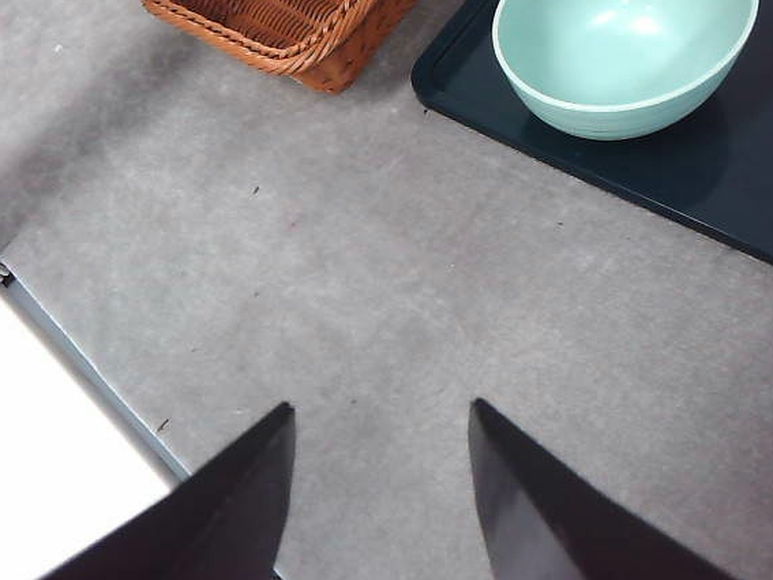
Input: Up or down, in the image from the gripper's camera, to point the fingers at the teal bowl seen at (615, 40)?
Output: up
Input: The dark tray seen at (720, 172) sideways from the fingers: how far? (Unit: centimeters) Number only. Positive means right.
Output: +16.7
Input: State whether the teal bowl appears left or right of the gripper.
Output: right
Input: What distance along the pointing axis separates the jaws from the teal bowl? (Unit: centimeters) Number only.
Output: 27.3
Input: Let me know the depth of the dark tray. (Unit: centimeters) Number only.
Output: 30.4
